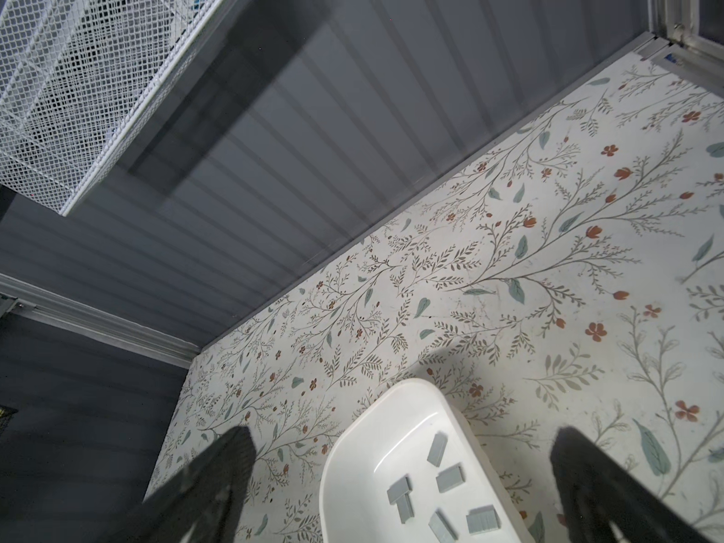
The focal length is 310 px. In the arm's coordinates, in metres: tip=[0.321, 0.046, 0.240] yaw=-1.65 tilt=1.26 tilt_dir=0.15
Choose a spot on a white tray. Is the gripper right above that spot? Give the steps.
White tray: at (381, 450)
Spot straight below the gripper: (576, 507)
Gap right in the image ≈ -0.181 m
Gap up in the image ≈ 0.058 m
Image right, in the arm's axes = (cos(yaw), sin(yaw)) = (cos(-1.65), sin(-1.65)) = (-0.079, -0.997)
Image up, in the arm's axes = (-sin(yaw), cos(yaw)) = (0.997, -0.079)
Move = gap right × image right + gap up × image up = -0.181 × (-0.079, -0.997) + 0.058 × (0.997, -0.079) = (0.072, 0.176) m
Goal = tip + move = (0.321, 0.046) + (0.072, 0.176) = (0.393, 0.222) m
Length of the move = √(0.072² + 0.176²) = 0.190 m
Lined up (within 0.02 m)? 0.190 ≥ 0.02, so no
